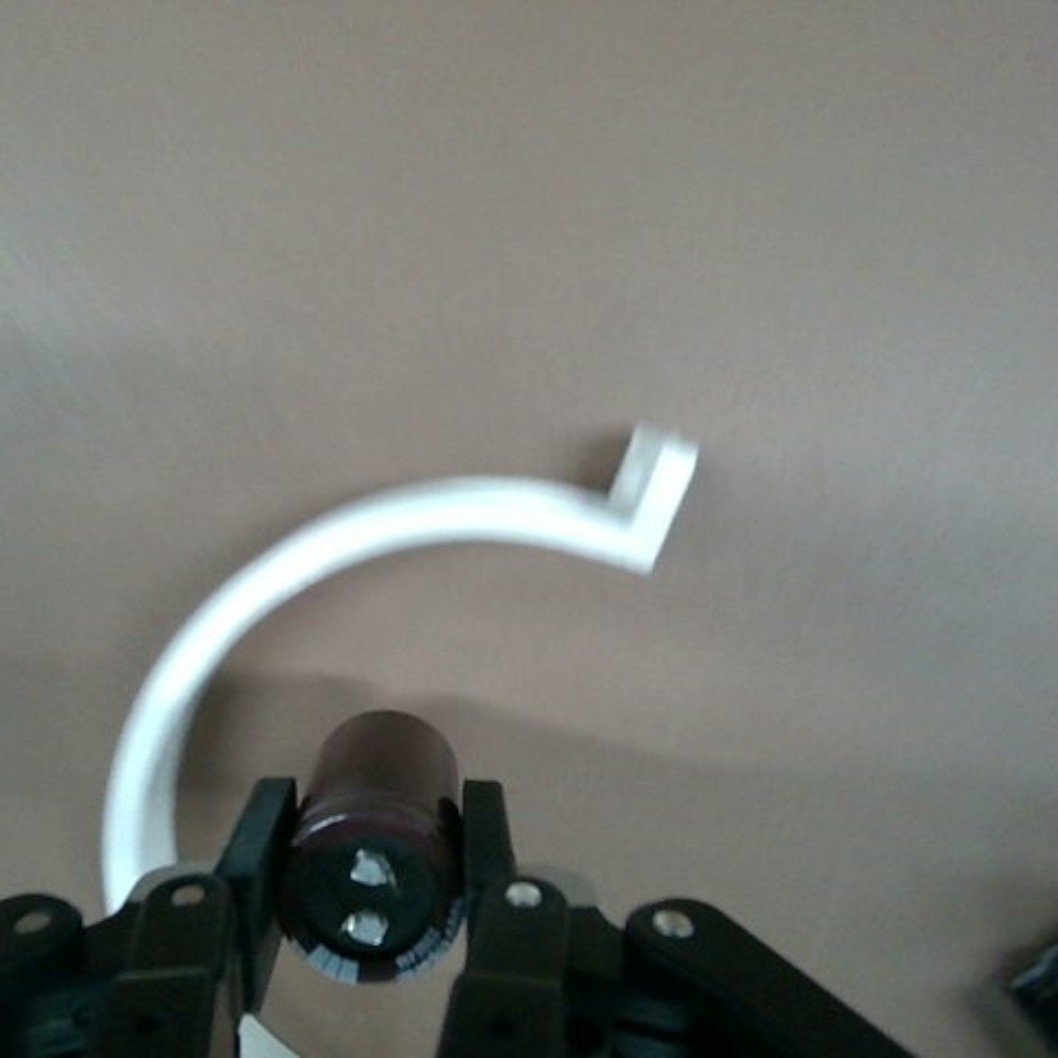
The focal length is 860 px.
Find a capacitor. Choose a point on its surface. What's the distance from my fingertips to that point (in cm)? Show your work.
Where the fingertips would meet: at (376, 861), depth ~ 16.4 cm
Capacitor: at (371, 880), depth ~ 13.1 cm
Ahead = object depth - fingertip depth = 13.1 - 16.4 = -3.3 cm
Right of the fingertips ~ 0.1 cm
Down from the fingertips ~ -1.0 cm
Distance = sqrt(ahead**2 + right**2 + down**2) = sqrt((-3.3)**2 + 0.1**2 + (-1.0)**2) = 3.4 cm
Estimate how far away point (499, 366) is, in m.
0.185
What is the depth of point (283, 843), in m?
0.147
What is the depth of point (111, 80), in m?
0.177
